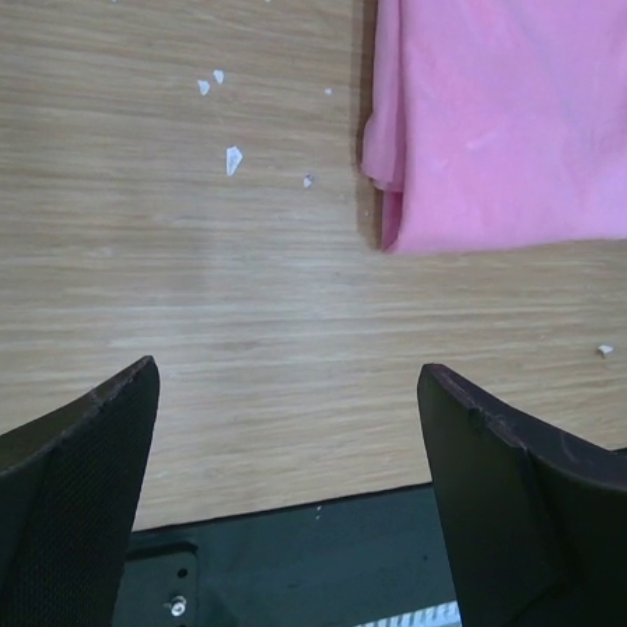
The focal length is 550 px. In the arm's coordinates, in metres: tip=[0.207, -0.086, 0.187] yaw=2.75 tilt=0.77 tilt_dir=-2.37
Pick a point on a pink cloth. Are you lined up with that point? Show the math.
Pink cloth: at (547, 93)
Going straight down, the gripper lands at: (183, 281)
Offset right in the image: about 0.225 m
Offset up in the image: about 0.112 m
Image right, in the arm's axes = (cos(yaw), sin(yaw)) = (cos(2.75), sin(2.75)) = (-0.924, 0.382)
Image up, in the arm's axes = (-sin(yaw), cos(yaw)) = (-0.382, -0.924)
Move = offset right * image right + offset up * image up = 0.225 * (-0.924, 0.382) + 0.112 * (-0.382, -0.924) = (-0.251, -0.018) m
Target = tip + move = (0.207, -0.086) + (-0.251, -0.018) = (-0.044, -0.104) m
Length of the move = sqrt((-0.251)^2 + (-0.018)^2) = 0.252 m
Lined up (within 0.02 m)? 0.252 >= 0.02, so no
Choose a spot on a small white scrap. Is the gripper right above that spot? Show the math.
Small white scrap: at (234, 156)
Going straight down, the gripper lands at: (183, 281)
Offset right in the image: about 0.031 m
Offset up in the image: about 0.070 m
Image right, in the arm's axes = (cos(yaw), sin(yaw)) = (cos(2.75), sin(2.75)) = (-0.924, 0.382)
Image up, in the arm's axes = (-sin(yaw), cos(yaw)) = (-0.382, -0.924)
Move = offset right * image right + offset up * image up = 0.031 * (-0.924, 0.382) + 0.070 * (-0.382, -0.924) = (-0.055, -0.053) m
Target = tip + move = (0.207, -0.086) + (-0.055, -0.053) = (0.152, -0.139) m
Length of the move = sqrt((-0.055)^2 + (-0.053)^2) = 0.076 m
Lined up (within 0.02 m)? 0.076 >= 0.02, so no
